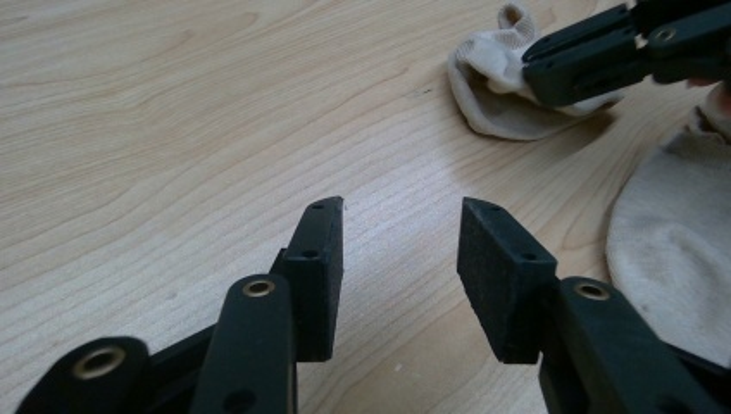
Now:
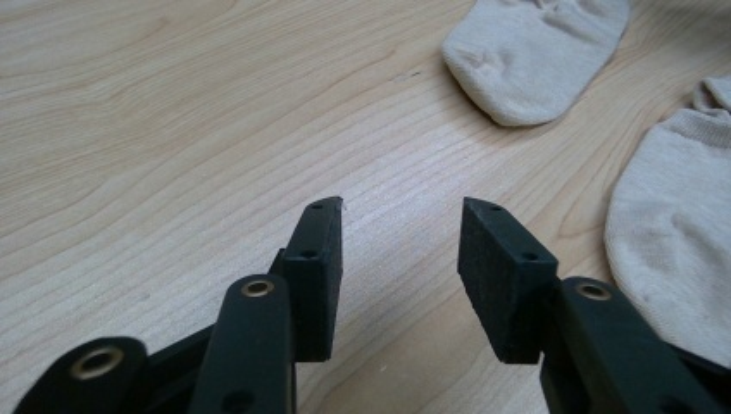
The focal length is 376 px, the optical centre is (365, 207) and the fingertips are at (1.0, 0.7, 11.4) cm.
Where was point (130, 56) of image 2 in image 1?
[156, 66]
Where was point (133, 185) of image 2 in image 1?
[161, 189]
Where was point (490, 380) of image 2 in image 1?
[498, 381]
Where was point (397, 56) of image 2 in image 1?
[410, 73]
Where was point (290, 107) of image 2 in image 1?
[309, 119]
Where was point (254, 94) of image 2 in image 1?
[274, 105]
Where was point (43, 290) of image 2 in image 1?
[77, 286]
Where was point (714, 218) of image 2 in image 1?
[709, 234]
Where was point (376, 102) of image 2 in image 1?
[390, 117]
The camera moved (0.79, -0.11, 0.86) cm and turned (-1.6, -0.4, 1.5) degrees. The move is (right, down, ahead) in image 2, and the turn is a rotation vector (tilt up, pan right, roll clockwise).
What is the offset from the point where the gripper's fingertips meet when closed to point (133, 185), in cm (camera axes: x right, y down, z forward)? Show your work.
In image 1: (161, 189)
Lens distortion: small
With the camera's turn undone = (161, 189) rotated by (1.6, 0.4, -1.5) degrees = (164, 184)
Disparity in x = 164 - 133 = 31 px
Pixels from centre = 164 - 365 = -201 px
Depth = (focal length · move right - pixels from centre · move ahead) / disparity = (376 · 0.79 - (-201) · 0.86) / 31 = (297.04 - (-172.86)) / 31 = 469.9 / 31 = 15.2 cm
Right of the camera = (x - centre x) · depth / focal length = (133 - 365) · 15.2 / 376 = -9.4 cm
Down from the camera = (y - centre y) · depth / focal length = (185 - 207) · 15.2 / 376 = -0.9 cm
Offset = (right, down, depth) - fingertips = (-9.4, -0.9, 15.2) - (1.0, 0.7, 11.4) = (-10.4, -1.6, 3.8) cm
Between the fingers? no
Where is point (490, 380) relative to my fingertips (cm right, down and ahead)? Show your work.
In image 1: (498, 381)
Lens distortion: small
With the camera's turn undone = (498, 381) rotated by (1.6, 0.4, -1.5) degrees = (504, 365)
Disparity in y = 365 - 380 = -15 px
Pixels from centre = 365 - 207 = 158 px
Depth = (focal length · move down - pixels from centre · move ahead) / disparity = (376 · (-0.11) - 158 · 0.86) / (-15) = (-41.36 - 135.88) / (-15) = -177.24 / (-15) = 11.8 cm
Right of the camera = (x - centre x) · depth / focal length = (490 - 365) · 11.8 / 376 = 3.9 cm
Down from the camera = (y - centre y) · depth / focal length = (380 - 207) · 11.8 / 376 = 5.4 cm
Offset = (right, down, depth) - fingertips = (3.9, 5.4, 11.8) - (1.0, 0.7, 11.4) = (2.9, 4.7, 0.4) cm
Between the fingers? no
